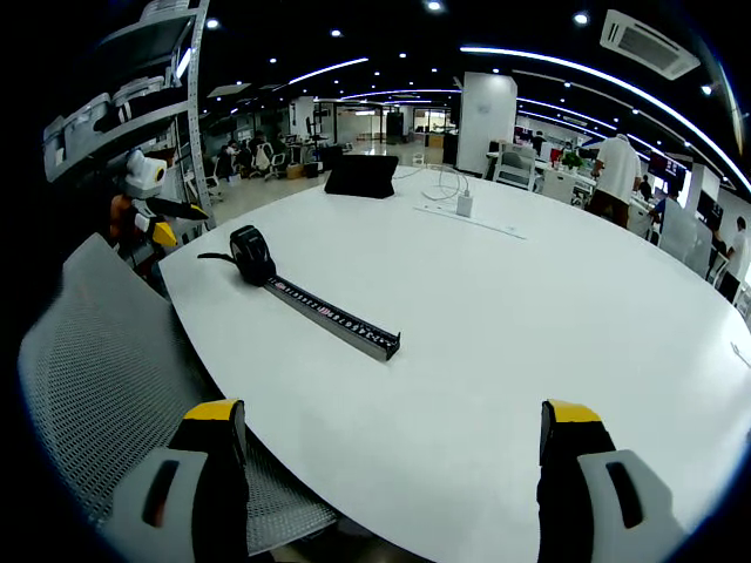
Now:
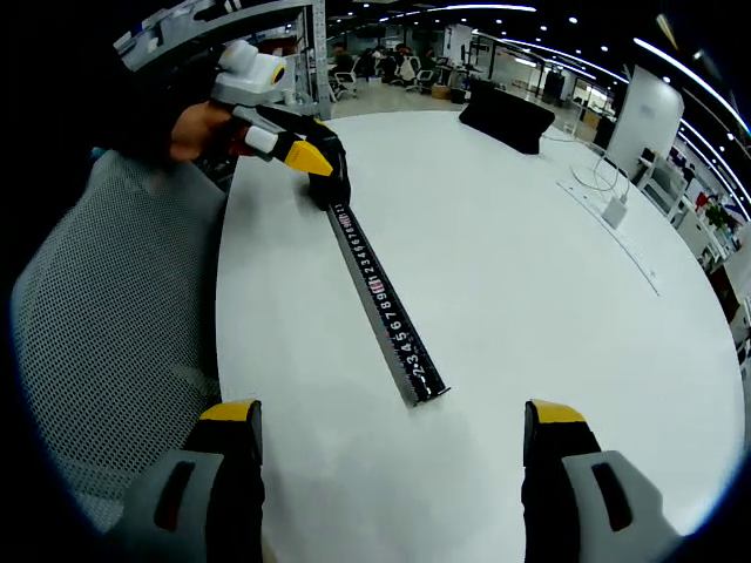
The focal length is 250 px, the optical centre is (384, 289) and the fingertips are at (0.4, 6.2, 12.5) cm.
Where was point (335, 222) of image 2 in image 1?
[274, 289]
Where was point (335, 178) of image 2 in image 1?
[261, 261]
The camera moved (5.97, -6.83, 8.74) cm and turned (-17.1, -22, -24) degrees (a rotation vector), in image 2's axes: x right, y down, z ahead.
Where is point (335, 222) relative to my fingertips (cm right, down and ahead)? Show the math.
Match in image 1: (274, 289)
Lens distortion: too large to triangulate
Depth ~ 26.5 cm
Right of the camera ~ -5.5 cm
Down from the camera ~ -7.4 cm
Offset = (right, down, depth) - fingertips = (-5.5, -7.4, 26.5) - (0.4, 6.2, 12.5) = (-5.9, -13.6, 14.0) cm
Is that point where the fingertips would close? no
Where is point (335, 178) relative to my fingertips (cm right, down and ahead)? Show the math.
Match in image 1: (261, 261)
Lens distortion: too large to triangulate
Depth ~ 26.0 cm
Right of the camera ~ -5.7 cm
Down from the camera ~ -12.5 cm
Offset = (right, down, depth) - fingertips = (-5.7, -12.5, 26.0) - (0.4, 6.2, 12.5) = (-6.1, -18.7, 13.5) cm
Is that point where the fingertips would close? no
